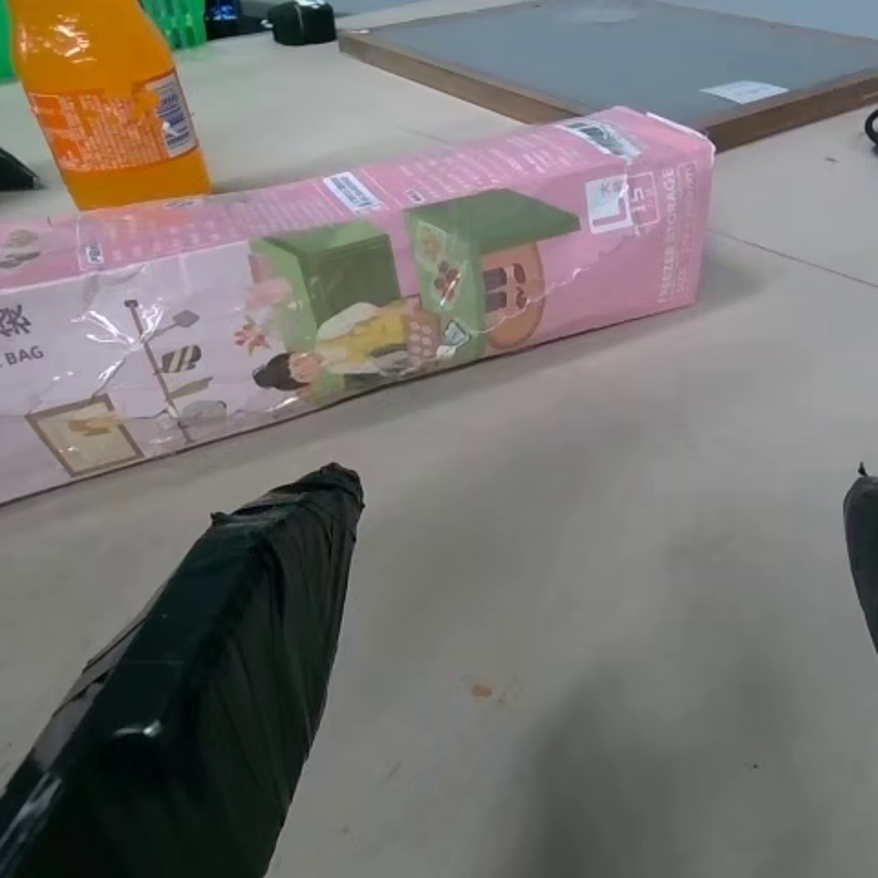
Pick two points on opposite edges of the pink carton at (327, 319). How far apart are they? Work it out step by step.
Actual size: about 6.3 cm
Edge pixels: (289, 185), (349, 394)
Size in pixels = sqrt((349 - 289)^2 + (394 - 185)^2) = 217 px
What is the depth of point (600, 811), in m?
0.126
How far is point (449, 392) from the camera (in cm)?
22.3
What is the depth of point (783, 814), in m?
0.124
